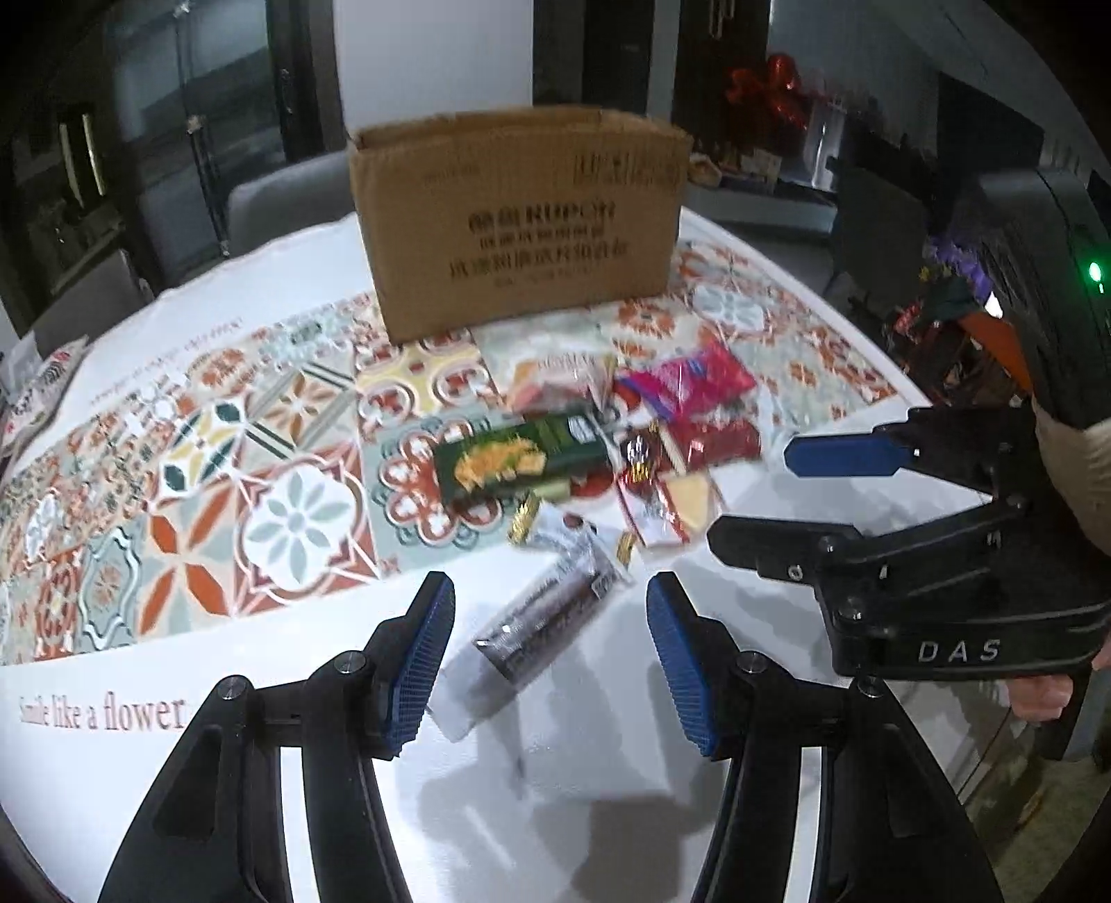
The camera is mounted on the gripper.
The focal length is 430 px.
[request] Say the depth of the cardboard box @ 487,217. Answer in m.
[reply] About 0.236 meters.
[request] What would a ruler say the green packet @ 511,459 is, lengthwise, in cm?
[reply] It's about 8.7 centimeters long.
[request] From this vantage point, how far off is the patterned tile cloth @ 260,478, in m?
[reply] About 0.223 meters from the camera.
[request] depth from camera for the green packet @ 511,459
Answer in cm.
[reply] Approximately 20.8 centimeters.
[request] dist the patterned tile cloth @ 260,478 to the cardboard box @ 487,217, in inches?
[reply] It comes to 8.6 inches.
